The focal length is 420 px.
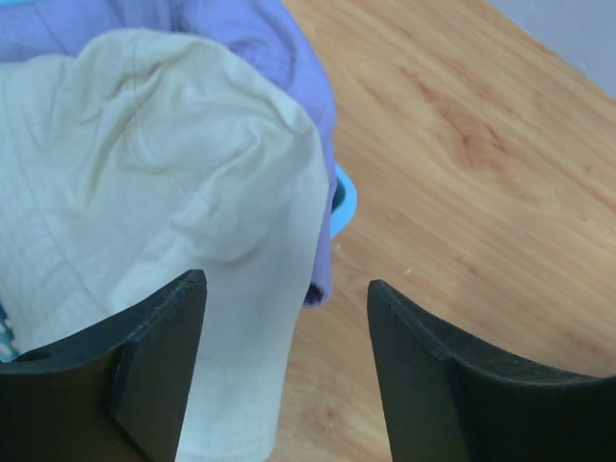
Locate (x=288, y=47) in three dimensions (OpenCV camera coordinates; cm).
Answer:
(-1.1, -10.1, 22.9)

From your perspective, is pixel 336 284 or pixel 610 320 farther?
pixel 610 320

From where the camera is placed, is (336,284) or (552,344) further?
(552,344)

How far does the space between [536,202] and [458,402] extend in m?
0.39

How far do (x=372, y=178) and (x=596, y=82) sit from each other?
293 mm

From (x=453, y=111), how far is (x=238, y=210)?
265 millimetres

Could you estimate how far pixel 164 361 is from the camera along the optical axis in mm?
99

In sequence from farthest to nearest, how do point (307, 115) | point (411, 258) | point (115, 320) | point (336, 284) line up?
point (411, 258)
point (336, 284)
point (307, 115)
point (115, 320)

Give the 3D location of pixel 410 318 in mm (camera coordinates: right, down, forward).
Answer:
(25, 22, 104)

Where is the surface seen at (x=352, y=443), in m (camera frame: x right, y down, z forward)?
(0.033, 0.159, 0.310)

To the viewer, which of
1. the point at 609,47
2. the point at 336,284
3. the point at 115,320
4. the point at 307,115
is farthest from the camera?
the point at 609,47

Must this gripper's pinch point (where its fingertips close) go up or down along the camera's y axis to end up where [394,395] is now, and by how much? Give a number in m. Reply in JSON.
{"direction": "down", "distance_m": 0.023}

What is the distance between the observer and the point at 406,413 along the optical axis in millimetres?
99

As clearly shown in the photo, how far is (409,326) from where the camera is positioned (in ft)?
0.33

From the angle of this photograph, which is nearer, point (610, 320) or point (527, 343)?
point (527, 343)

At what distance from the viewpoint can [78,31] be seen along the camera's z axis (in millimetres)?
246

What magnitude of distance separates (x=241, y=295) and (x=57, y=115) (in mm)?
151

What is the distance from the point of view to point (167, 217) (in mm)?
226

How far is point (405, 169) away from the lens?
36.7cm

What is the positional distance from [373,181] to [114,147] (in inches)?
8.05

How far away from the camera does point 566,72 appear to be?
0.45 m

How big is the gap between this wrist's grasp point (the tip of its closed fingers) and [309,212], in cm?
5.9

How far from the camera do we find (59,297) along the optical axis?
228 millimetres

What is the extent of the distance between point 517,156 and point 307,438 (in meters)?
0.32

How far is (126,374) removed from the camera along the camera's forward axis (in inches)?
2.99

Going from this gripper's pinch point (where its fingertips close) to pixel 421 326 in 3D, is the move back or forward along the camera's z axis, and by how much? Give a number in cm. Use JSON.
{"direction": "back", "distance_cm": 5.1}

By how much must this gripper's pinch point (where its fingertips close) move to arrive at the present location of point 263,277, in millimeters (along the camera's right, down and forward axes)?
(-14, 3, 51)
